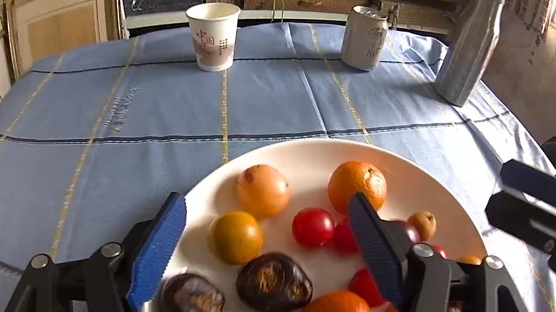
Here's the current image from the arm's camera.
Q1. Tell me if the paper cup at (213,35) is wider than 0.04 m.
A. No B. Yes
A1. B

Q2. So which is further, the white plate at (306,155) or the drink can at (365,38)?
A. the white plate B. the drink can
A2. B

